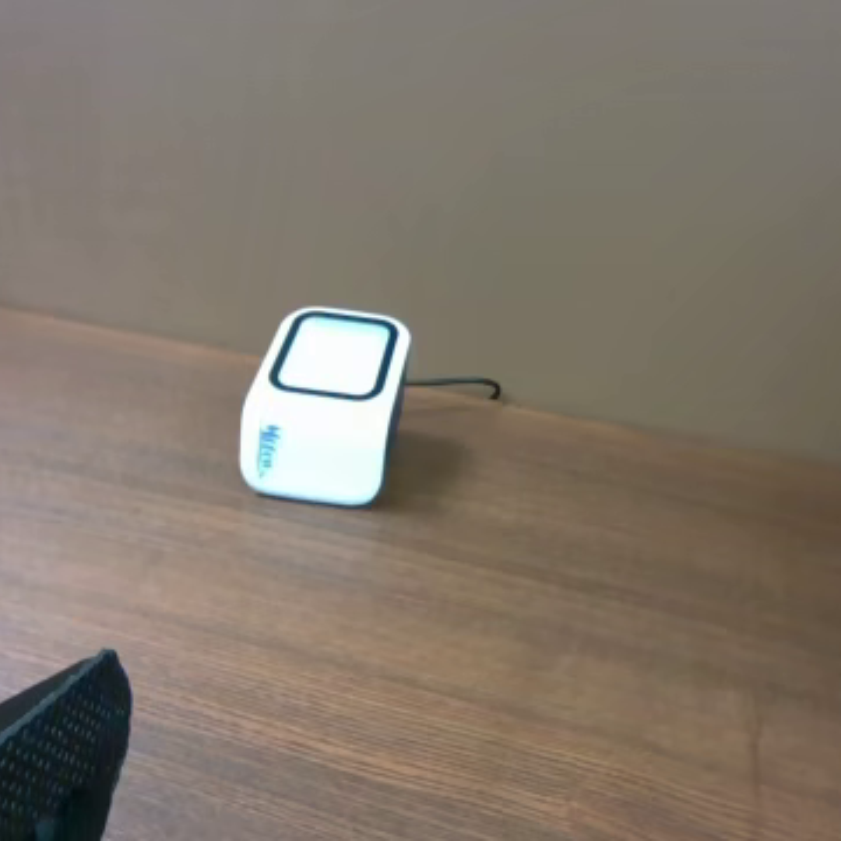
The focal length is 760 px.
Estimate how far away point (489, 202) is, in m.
0.58
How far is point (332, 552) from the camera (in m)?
0.43
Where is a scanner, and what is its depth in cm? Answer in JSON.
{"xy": [328, 407], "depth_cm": 45.8}
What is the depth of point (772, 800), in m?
0.31
